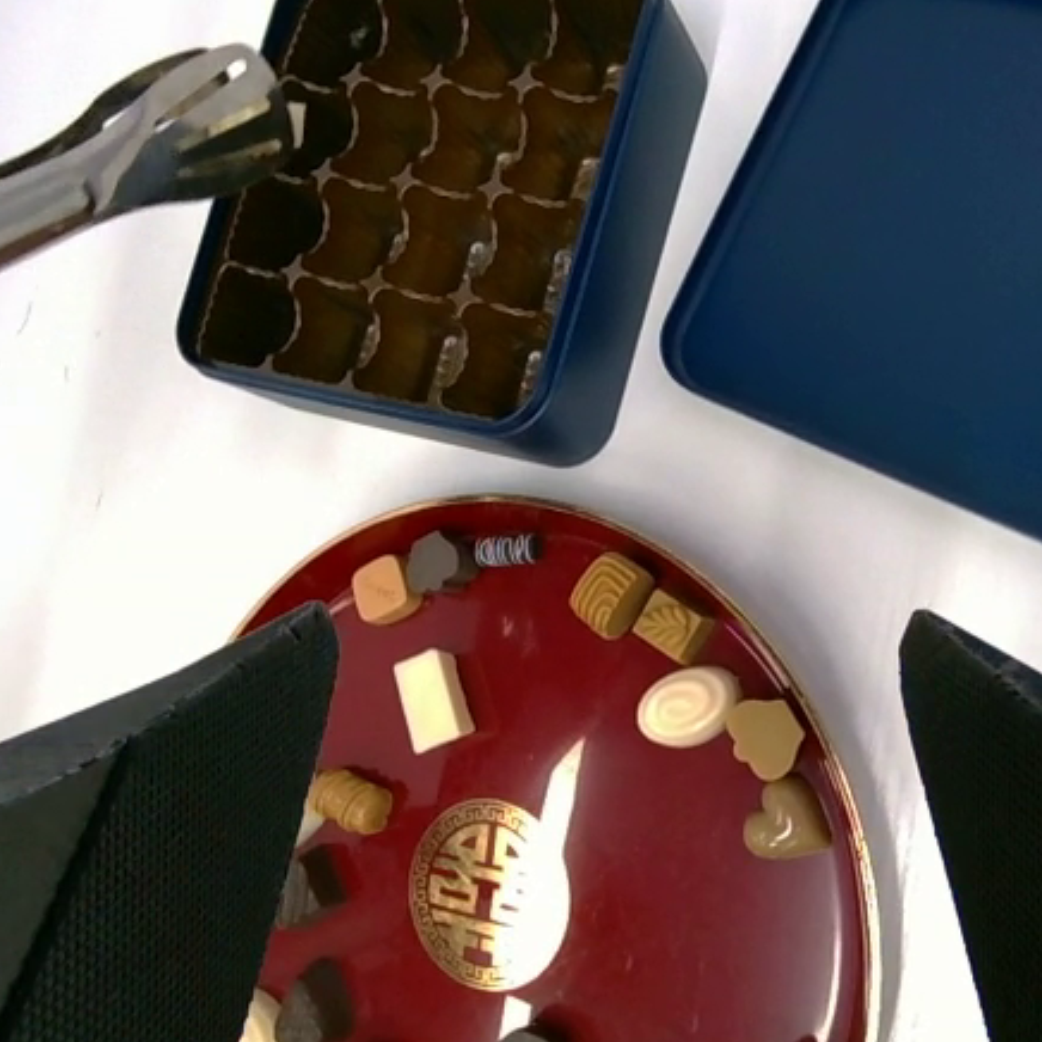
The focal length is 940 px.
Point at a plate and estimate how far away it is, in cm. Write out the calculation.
Location: (701, 964)
Endpoints: (554, 505), (554, 1033)
Apparent size = 1033 − 505 = 528 px
Actual size ≈ 19.2 cm
Distance from the camera = focal length × actual size ÷ apparent size = 940 × 19.2 ÷ 528 = 34.2 cm
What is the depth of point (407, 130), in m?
0.390
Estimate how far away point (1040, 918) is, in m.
0.100
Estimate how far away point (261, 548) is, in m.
0.431
